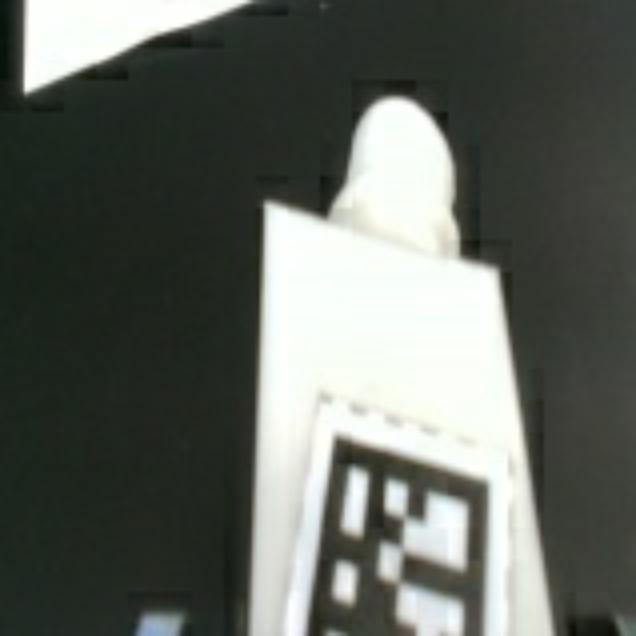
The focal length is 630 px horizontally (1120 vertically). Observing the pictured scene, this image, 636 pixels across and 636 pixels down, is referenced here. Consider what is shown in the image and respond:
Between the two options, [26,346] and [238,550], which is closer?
[238,550]

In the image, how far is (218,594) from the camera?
0.557 ft

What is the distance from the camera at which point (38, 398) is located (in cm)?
19.7

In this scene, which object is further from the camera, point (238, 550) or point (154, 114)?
point (154, 114)

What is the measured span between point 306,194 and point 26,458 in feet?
0.31

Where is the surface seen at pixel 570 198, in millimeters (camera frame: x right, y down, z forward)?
(79, -21, 195)

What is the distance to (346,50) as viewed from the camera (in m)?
0.23

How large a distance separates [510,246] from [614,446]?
4.5cm

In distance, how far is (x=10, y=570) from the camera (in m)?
0.18

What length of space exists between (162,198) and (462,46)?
4.23 inches

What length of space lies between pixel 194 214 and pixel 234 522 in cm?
6.5

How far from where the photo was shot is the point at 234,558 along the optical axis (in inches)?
6.79

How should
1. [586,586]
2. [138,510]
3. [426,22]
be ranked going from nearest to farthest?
[586,586], [138,510], [426,22]

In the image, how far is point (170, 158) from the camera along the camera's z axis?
0.724ft

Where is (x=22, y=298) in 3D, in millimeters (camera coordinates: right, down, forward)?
(-94, -4, 209)

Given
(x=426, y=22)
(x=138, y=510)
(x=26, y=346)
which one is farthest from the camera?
(x=426, y=22)

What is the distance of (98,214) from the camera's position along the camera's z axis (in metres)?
0.22

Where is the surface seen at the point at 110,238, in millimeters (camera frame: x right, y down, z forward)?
(-68, -15, 213)

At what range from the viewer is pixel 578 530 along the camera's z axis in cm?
16.2

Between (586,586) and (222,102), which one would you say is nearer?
(586,586)

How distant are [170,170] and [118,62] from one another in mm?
39

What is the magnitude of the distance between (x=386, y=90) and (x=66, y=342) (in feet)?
0.37

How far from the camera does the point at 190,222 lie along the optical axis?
0.691 ft
